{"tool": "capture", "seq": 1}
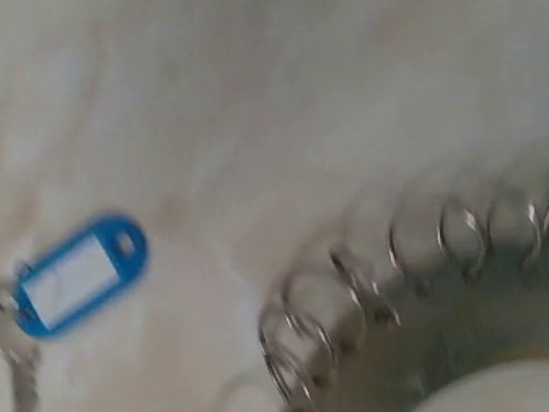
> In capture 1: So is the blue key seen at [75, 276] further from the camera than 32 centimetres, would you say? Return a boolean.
False
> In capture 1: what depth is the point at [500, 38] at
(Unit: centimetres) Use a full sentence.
The point at [500, 38] has a depth from the camera of 15.7 centimetres.
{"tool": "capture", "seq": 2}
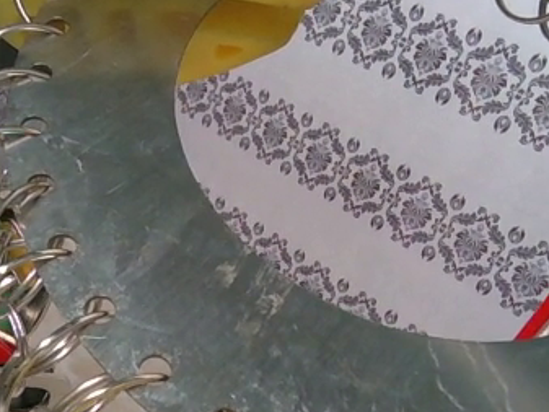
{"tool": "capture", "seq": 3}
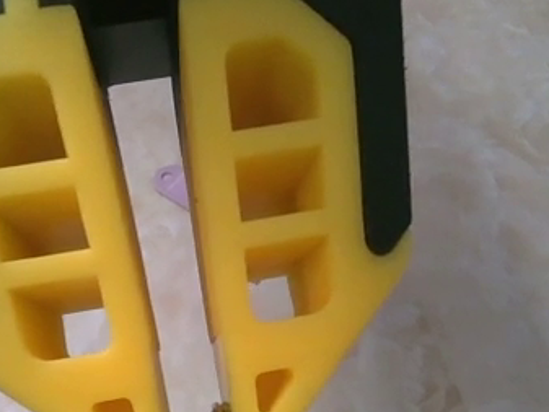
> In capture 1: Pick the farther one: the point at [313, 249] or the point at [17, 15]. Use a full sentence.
Of the point at [313, 249] and the point at [17, 15], the one farther from the camera is the point at [17, 15].
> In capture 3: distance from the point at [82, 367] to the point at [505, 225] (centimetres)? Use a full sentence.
A straight line from the point at [82, 367] to the point at [505, 225] would be 31.1 centimetres long.
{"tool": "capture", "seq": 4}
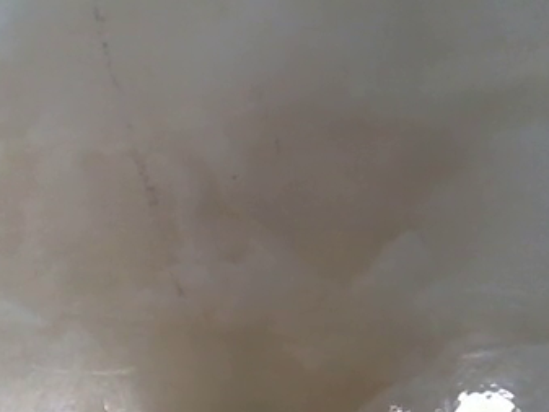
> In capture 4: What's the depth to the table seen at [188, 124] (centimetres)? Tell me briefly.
The table seen at [188, 124] sits 8.7 centimetres from the camera.
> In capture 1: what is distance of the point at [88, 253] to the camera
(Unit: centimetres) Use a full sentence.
The distance from the camera to the point at [88, 253] is 18.5 centimetres.
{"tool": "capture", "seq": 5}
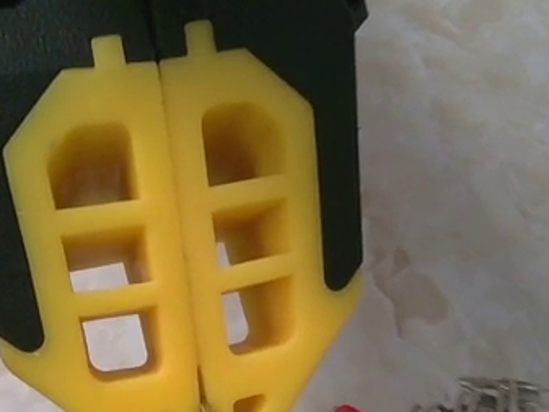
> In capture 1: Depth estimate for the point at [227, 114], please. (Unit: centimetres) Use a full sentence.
The point at [227, 114] lies at roughly 17.6 centimetres from the camera.
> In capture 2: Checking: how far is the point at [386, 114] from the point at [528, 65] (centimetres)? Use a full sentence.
The point at [386, 114] and the point at [528, 65] sit about 13.2 centimetres from each other.
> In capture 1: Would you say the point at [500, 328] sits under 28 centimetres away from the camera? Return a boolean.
True
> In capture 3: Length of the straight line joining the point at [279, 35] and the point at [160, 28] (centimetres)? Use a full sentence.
The 3D distance between the point at [279, 35] and the point at [160, 28] comes to 4.4 centimetres.
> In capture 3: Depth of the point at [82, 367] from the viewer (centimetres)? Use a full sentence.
Relative to the camera, the point at [82, 367] sits at a depth of 7.6 centimetres.
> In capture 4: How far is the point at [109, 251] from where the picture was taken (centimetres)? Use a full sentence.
By my estimate, the point at [109, 251] is 9.1 centimetres from the camera.
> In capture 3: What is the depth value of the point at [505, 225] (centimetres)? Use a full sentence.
The camera sees the point at [505, 225] at a depth of 35.1 centimetres.
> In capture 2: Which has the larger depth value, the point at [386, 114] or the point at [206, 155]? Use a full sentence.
Of the point at [386, 114] and the point at [206, 155], the more remote from the camera is the point at [206, 155].
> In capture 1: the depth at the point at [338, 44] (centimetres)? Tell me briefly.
The point at [338, 44] sits 16.8 centimetres from the camera.
